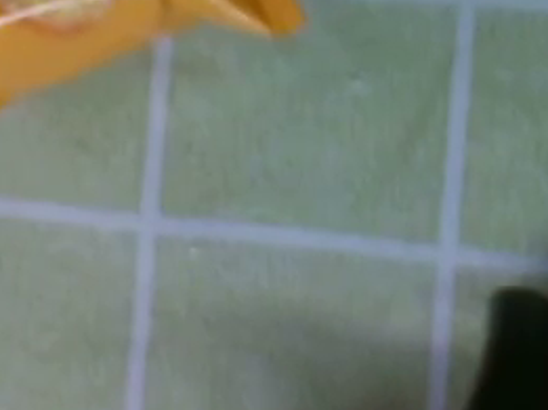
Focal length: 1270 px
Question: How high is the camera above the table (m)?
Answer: 0.193 metres

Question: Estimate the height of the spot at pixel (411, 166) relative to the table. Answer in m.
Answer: 0.000 metres

